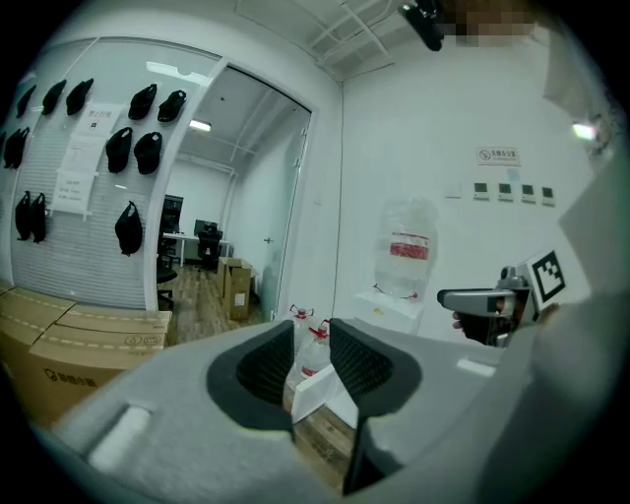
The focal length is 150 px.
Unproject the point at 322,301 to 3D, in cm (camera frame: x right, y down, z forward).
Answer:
(7.1, 43.4, 120.1)

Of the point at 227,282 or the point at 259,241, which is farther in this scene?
the point at 259,241

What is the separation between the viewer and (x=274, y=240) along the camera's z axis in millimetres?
1903

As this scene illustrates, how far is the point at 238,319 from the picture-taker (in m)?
1.650

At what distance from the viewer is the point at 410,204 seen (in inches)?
21.33

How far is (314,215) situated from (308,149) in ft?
1.968

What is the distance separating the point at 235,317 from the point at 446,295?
202.1 cm

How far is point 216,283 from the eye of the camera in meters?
2.665

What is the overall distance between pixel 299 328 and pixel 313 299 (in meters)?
0.287

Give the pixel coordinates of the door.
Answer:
(321, 394)

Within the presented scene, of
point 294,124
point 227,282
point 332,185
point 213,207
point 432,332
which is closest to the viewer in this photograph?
point 432,332

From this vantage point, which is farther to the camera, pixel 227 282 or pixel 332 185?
pixel 227 282

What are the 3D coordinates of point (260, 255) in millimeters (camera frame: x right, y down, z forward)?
(-831, 84, 2227)

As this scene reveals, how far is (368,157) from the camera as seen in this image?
39.16 inches

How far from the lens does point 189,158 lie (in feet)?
9.570

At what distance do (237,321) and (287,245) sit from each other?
125.2 cm

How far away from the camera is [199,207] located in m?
3.487

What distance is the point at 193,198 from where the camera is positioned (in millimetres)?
3345
